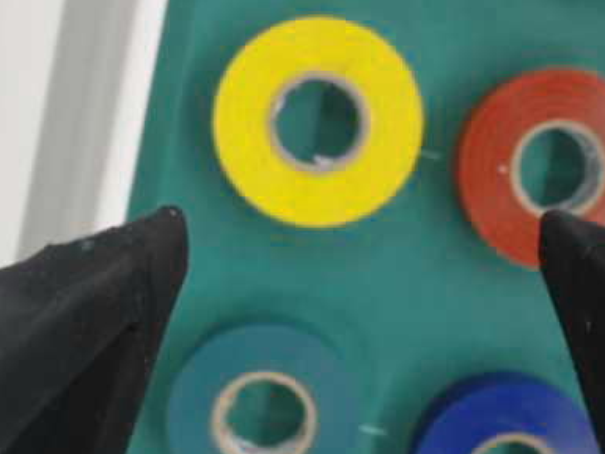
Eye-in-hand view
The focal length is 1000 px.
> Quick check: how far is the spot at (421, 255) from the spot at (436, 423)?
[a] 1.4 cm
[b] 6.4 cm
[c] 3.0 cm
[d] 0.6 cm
b
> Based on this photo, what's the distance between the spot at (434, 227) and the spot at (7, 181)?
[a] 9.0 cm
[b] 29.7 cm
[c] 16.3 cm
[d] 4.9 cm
c
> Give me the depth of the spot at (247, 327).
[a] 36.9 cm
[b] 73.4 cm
a
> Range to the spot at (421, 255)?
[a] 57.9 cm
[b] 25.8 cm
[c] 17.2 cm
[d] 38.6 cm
d
